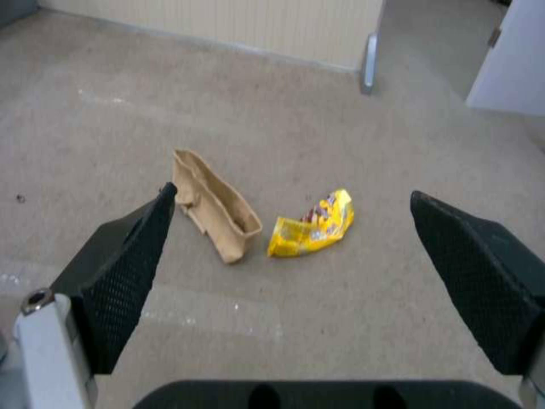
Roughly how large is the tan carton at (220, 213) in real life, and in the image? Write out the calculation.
True size ≈ 20.4 cm
Edges: (173, 154), (247, 246)
Apparent size = sqrt((247 - 173)^2 + (246 - 154)^2) = 118 px
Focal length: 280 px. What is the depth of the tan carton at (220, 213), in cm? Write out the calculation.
Depth = focal length * true size / apparent size = 280 * 20.4 / 118 = 48.4 cm
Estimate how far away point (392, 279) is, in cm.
50.0
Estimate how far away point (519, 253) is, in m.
0.081
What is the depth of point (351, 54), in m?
1.026
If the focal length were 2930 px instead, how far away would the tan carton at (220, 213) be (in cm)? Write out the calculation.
Depth = focal length * true size / apparent size = 2930 * 20.4 / 118 = 506.5 cm
